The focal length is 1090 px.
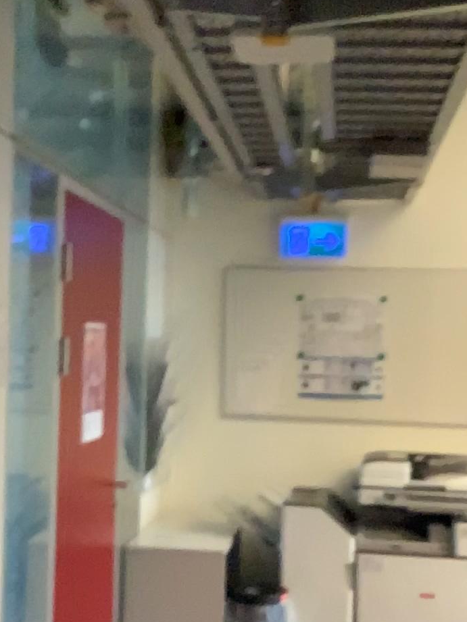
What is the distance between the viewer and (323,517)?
189 inches

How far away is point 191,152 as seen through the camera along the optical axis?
443 cm

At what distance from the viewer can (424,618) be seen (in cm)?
455

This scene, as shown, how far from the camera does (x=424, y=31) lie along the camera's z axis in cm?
239

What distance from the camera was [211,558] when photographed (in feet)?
14.7

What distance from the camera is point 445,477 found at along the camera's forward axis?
480 cm

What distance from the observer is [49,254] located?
3.34 metres

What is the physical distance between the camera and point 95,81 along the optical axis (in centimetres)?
480

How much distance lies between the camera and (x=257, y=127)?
337 centimetres

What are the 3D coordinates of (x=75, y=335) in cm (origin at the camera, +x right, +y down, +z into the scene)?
(-51, 8, 349)
